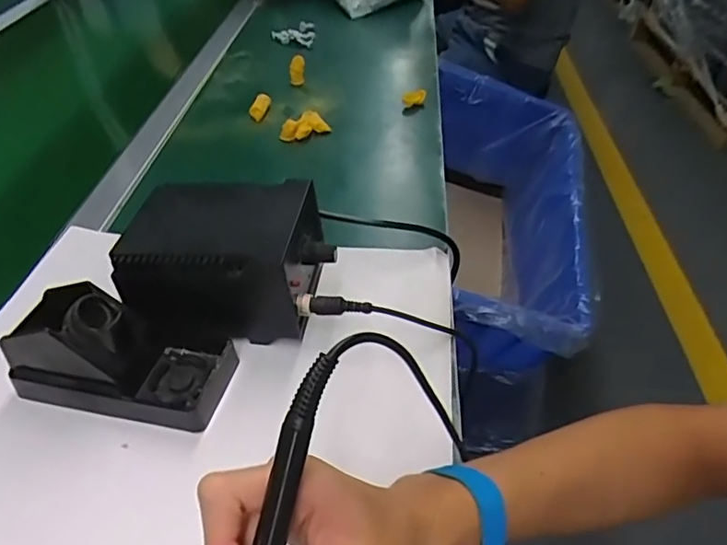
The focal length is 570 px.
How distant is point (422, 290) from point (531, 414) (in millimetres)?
596

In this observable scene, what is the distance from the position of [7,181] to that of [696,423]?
5.156 ft

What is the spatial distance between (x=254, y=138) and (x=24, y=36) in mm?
866

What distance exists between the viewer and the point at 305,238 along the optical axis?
1.508 ft

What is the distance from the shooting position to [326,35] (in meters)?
0.969

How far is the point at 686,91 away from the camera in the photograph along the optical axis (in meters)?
1.872

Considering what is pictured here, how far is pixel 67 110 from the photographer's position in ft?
4.484

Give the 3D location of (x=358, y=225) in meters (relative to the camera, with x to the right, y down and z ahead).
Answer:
(-0.004, -0.045, 0.534)

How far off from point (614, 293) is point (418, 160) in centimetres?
110.9

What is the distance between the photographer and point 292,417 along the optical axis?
0.233 metres

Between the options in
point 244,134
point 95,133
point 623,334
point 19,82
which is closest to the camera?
point 244,134

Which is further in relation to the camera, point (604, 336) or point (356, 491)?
point (604, 336)

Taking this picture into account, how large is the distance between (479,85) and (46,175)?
1.115 metres

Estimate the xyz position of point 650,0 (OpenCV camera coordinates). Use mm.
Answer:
(893, -846, 1762)

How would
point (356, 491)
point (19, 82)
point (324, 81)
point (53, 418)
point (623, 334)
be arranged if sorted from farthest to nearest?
point (623, 334), point (19, 82), point (324, 81), point (53, 418), point (356, 491)

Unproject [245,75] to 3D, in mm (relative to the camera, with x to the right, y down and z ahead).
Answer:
(-175, -291, 838)

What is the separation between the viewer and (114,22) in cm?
164.5

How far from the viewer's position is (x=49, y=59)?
1268 mm

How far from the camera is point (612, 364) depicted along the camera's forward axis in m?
1.708

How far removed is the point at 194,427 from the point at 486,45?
1.135 m

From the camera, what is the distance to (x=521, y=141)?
1101 mm

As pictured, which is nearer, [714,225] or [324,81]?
[324,81]

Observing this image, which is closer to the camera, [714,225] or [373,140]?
[373,140]
